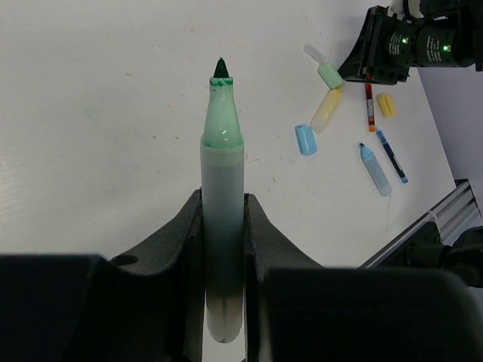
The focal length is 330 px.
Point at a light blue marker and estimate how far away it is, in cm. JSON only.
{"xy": [376, 172], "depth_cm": 56.0}
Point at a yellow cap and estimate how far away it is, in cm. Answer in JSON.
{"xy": [385, 102], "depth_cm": 60.4}
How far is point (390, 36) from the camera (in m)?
0.441
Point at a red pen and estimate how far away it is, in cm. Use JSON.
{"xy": [368, 89], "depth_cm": 59.3}
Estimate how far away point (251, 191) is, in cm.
43.2
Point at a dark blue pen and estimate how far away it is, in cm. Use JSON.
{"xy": [383, 141], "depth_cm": 59.4}
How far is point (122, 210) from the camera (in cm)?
34.4
